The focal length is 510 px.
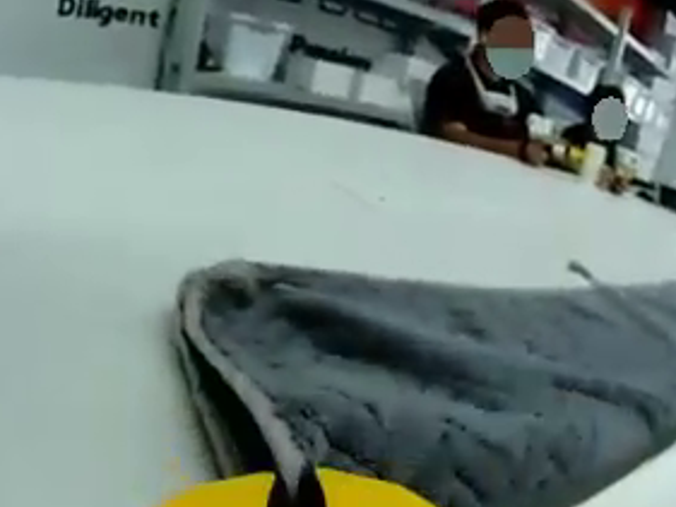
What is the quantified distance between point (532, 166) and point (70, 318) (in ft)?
4.853

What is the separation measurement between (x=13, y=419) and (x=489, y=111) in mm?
1803

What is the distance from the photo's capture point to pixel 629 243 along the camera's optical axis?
755 mm

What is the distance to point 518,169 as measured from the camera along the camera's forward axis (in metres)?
1.249

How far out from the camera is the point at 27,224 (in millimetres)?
275

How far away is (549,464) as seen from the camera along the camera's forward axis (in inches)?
6.96

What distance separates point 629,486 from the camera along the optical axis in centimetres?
19.4

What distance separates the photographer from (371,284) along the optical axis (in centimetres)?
28.9

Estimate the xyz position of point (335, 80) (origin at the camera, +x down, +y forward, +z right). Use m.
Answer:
(-0.839, 2.382, -0.002)

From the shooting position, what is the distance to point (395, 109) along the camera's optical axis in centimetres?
250.0

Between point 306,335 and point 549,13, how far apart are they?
14.009 feet

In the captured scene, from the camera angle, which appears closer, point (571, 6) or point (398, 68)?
point (398, 68)

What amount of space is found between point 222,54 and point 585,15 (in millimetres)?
2685

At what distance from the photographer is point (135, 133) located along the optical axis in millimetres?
557

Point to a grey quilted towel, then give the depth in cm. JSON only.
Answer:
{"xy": [472, 383], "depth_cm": 21.6}

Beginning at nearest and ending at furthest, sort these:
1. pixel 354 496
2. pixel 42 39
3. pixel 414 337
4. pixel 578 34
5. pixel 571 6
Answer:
pixel 354 496, pixel 414 337, pixel 42 39, pixel 571 6, pixel 578 34

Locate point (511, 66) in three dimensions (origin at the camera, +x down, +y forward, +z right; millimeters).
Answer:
(-699, 1758, 664)

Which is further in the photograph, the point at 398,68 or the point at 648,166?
the point at 648,166
